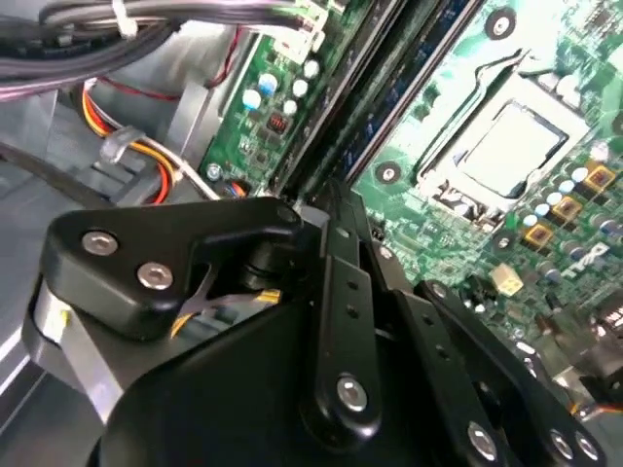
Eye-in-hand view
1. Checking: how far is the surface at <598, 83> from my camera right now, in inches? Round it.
6 inches.
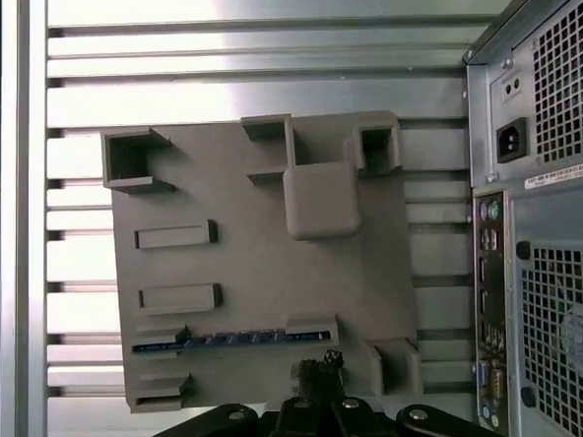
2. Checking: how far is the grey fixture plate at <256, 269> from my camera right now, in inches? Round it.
11 inches.
